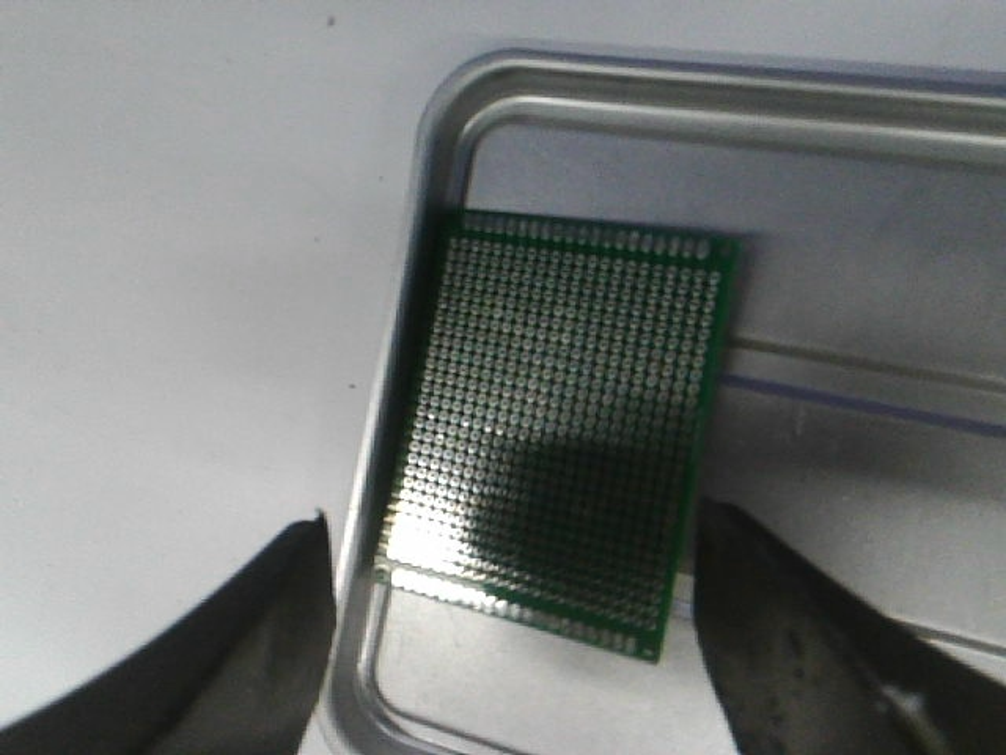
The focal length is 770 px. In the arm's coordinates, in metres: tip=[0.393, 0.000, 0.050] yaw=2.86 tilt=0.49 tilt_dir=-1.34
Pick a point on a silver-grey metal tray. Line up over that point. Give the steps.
Silver-grey metal tray: pixel (857, 436)
Where the gripper would land: (569, 530)
Gap right in the image ≈ 0.054 m
Gap up in the image ≈ 0.018 m
Image right, in the arm's axes = (cos(yaw), sin(yaw)) = (cos(2.86), sin(2.86)) = (-0.961, 0.278)
Image up, in the arm's axes = (-sin(yaw), cos(yaw)) = (-0.278, -0.961)
Move = gap right * image right + gap up * image up = 0.054 * (-0.961, 0.278) + 0.018 * (-0.278, -0.961) = (-0.057, -0.002) m
New position = tip + move = (0.393, 0.000) + (-0.057, -0.002) = (0.336, -0.002) m
Distance to move = sqrt((-0.057)^2 + (-0.002)^2) = 0.057 m
Lined up already (within 0.02 m)? 0.057 >= 0.02, so no
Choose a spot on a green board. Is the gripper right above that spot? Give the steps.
Green board: pixel (543, 488)
Where the gripper would land: (569, 530)
Gap right in the image ≈ -0.005 m
Gap up in the image ≈ 0.008 m
Image right, in the arm's axes = (cos(yaw), sin(yaw)) = (cos(2.86), sin(2.86)) = (-0.961, 0.278)
Image up, in the arm's axes = (-sin(yaw), cos(yaw)) = (-0.278, -0.961)
Move = gap right * image right + gap up * image up = -0.005 * (-0.961, 0.278) + 0.008 * (-0.278, -0.961) = (0.003, -0.009) m
New position = tip + move = (0.393, 0.000) + (0.003, -0.009) = (0.396, -0.009) m
Distance to move = sqrt(0.003^2 + (-0.009)^2) = 0.009 m
Lined up (within 0.02 m)? 0.009 < 0.02, so yes
